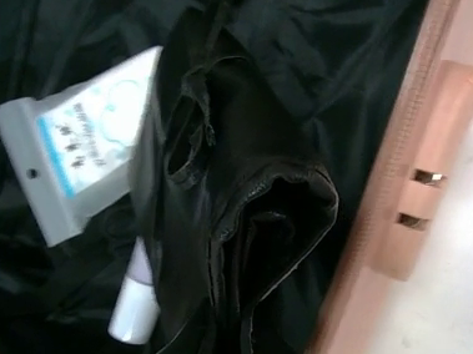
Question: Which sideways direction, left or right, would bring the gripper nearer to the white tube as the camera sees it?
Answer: Left.

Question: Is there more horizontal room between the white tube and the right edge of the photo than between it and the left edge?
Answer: Yes.

